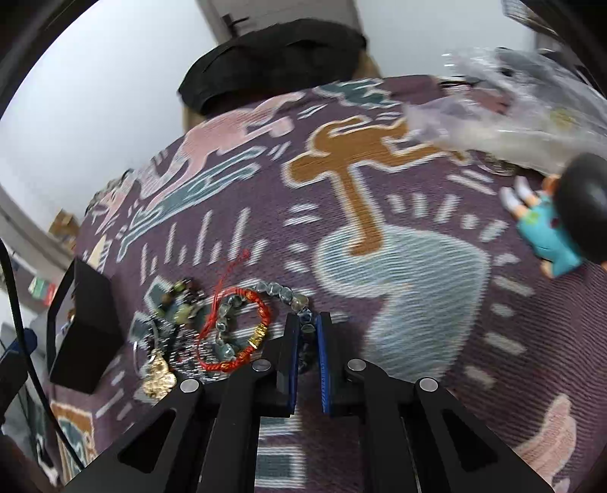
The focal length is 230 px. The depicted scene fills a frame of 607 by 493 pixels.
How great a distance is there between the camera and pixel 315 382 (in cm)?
11.5

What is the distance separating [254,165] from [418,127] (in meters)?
0.17

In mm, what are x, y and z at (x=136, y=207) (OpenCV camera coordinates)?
(-276, -87, 298)

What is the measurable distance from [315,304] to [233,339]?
5.8 cm

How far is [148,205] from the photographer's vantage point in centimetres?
28.2

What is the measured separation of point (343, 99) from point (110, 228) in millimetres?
436

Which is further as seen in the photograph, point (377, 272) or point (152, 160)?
point (152, 160)

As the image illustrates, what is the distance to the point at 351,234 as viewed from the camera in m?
0.16

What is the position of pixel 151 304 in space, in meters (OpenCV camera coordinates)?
(-0.142, 0.040, 0.177)

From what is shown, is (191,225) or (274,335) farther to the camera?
(191,225)

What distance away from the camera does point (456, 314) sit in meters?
0.11

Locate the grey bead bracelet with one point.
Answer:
(281, 293)

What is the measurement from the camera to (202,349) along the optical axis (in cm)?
13.8

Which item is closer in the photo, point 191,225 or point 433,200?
point 433,200

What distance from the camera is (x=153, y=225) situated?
0.804 feet

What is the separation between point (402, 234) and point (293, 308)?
0.09 meters

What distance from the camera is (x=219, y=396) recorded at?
6.5cm

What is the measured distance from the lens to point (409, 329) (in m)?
0.12
